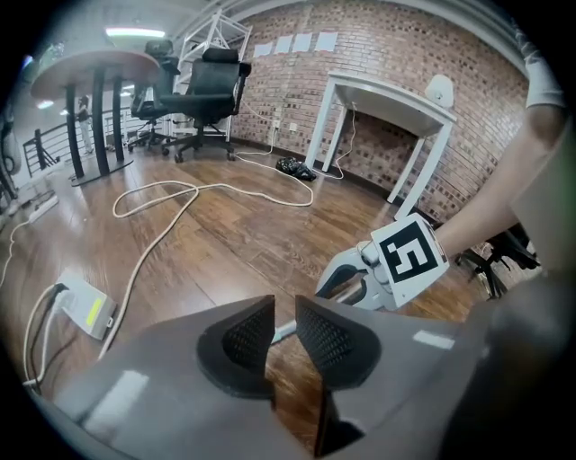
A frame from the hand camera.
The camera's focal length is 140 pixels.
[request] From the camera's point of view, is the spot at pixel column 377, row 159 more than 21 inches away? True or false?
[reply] True.
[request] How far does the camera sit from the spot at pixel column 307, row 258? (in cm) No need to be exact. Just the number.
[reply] 34
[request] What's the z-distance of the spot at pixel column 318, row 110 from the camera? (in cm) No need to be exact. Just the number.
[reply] 114
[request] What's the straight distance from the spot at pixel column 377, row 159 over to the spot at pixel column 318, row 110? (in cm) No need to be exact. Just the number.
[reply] 80
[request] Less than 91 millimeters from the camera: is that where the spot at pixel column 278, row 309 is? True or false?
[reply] False.
